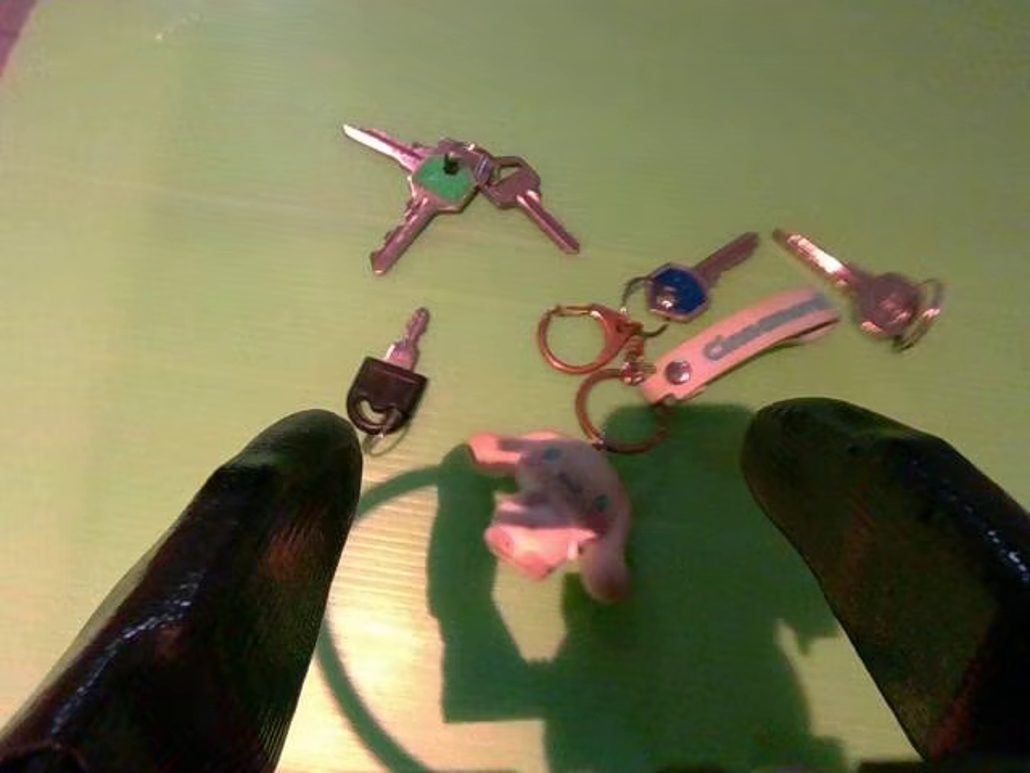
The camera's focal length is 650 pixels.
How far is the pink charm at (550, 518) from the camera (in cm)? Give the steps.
Real span ~ 3.6 cm
Opposite edges: (550, 434), (550, 574)
Span in pixels = 574 - 434 = 140 px
Depth = focal length * real span / span in pixels = 650 * 3.6 / 140 = 16.7 cm
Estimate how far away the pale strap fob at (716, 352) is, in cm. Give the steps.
Real span ~ 6.2 cm
Opposite edges: (642, 391), (825, 297)
Span in pixels = sqrt((825 - 642)**2 + (391 - 297)**2) = 206 px
Depth = focal length * real span / span in pixels = 650 * 6.2 / 206 = 19.6 cm
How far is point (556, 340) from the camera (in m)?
0.20
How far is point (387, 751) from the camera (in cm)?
16.1
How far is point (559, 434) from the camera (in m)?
0.18
